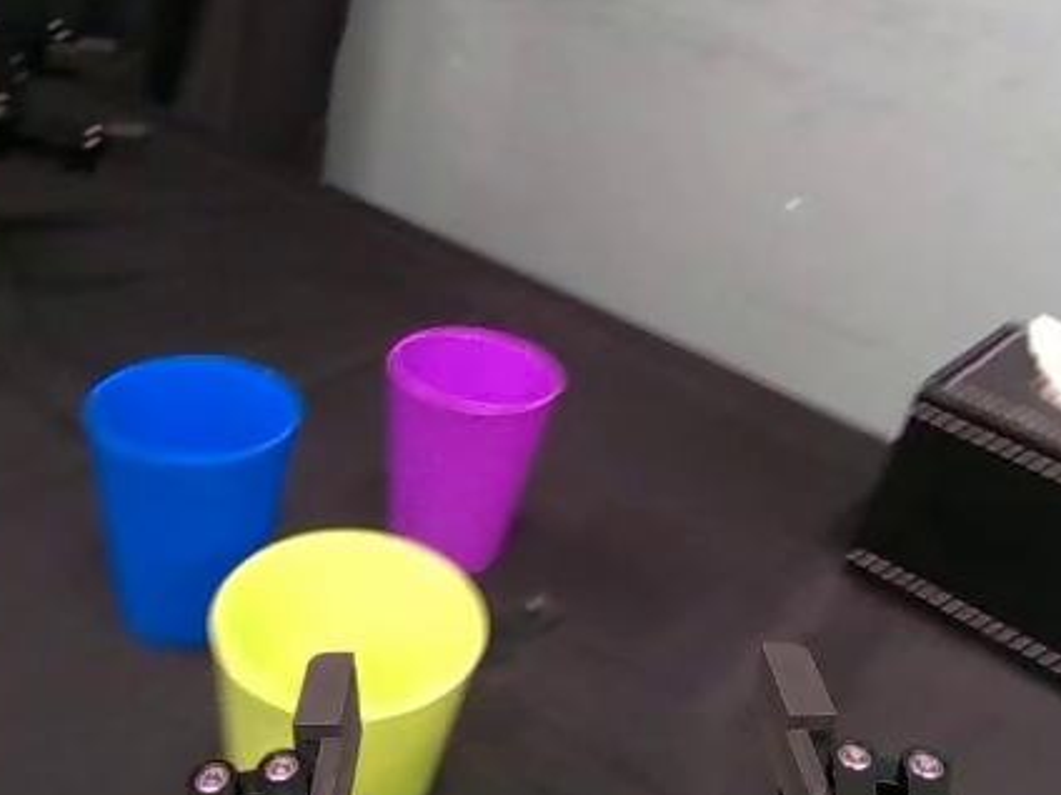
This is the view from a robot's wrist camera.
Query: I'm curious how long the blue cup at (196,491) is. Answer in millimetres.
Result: 96mm
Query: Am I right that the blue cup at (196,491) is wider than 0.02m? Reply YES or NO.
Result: YES
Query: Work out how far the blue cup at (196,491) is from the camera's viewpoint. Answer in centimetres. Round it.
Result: 29cm
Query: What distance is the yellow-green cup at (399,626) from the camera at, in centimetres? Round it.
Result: 27cm
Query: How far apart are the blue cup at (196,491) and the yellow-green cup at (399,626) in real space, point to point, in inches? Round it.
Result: 3in
